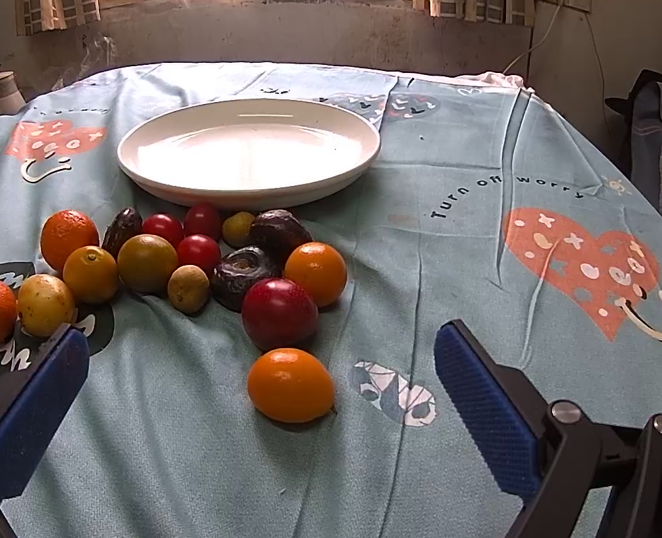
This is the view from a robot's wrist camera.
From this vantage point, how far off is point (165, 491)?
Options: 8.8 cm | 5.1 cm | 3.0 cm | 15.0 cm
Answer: 15.0 cm
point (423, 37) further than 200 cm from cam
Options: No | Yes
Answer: No
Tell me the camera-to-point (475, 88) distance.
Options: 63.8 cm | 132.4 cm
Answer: 63.8 cm
